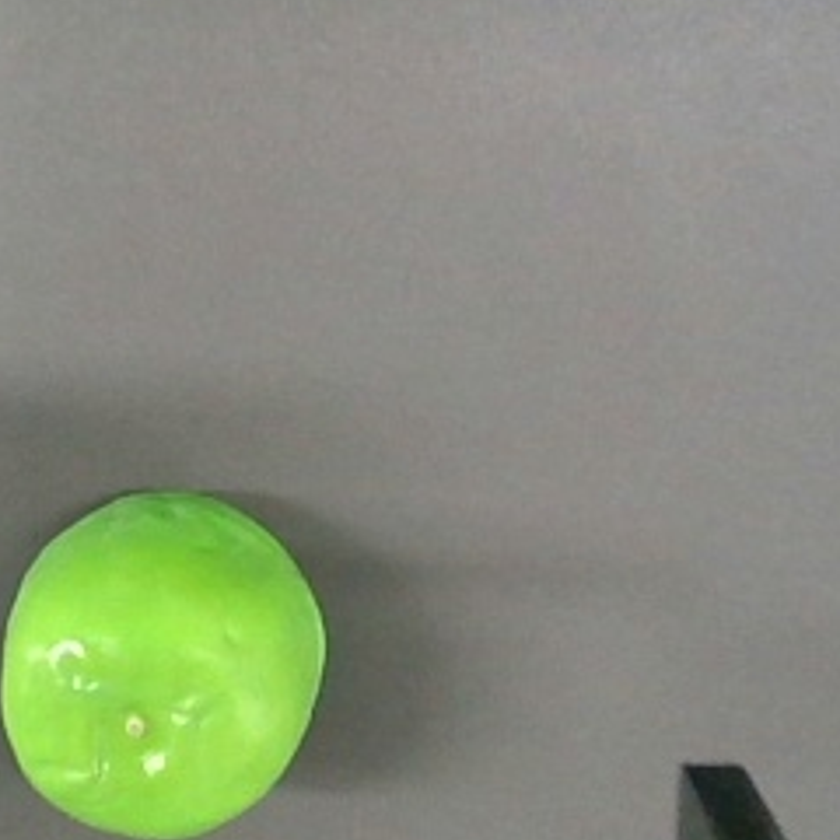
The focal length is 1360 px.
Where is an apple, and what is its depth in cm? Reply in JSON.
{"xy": [162, 663], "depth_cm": 29.2}
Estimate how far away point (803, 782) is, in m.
0.368
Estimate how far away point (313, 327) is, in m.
0.351
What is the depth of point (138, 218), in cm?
34.7
